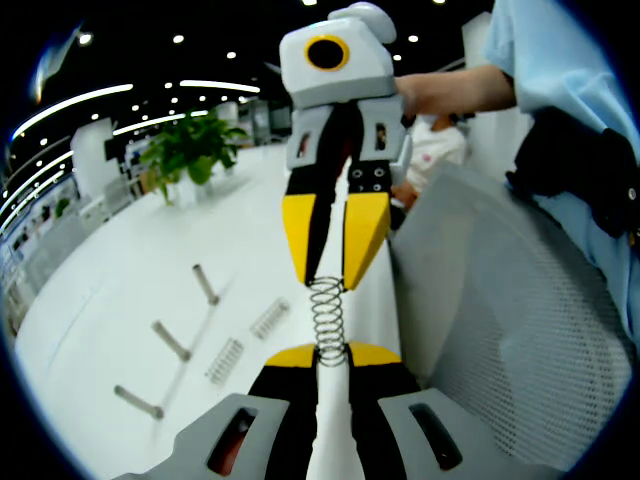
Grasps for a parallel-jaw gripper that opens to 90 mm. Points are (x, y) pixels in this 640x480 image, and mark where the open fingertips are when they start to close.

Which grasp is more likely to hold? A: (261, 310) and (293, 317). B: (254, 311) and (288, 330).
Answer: B

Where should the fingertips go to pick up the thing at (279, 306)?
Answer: [[258, 313], [284, 327]]

